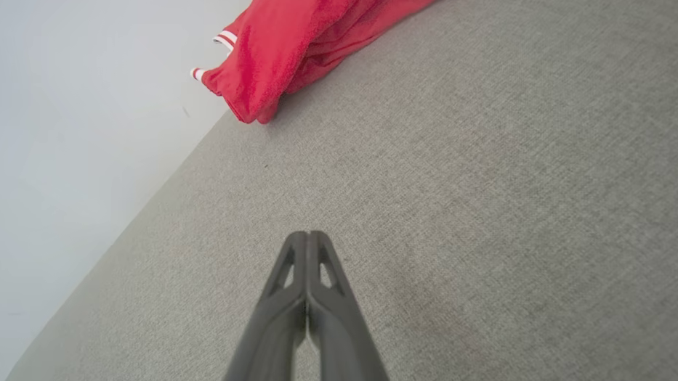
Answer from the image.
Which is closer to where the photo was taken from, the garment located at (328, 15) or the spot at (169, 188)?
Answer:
The garment located at (328, 15)
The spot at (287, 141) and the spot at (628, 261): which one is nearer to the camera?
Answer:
The spot at (628, 261)
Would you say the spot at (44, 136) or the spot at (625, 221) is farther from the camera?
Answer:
The spot at (44, 136)
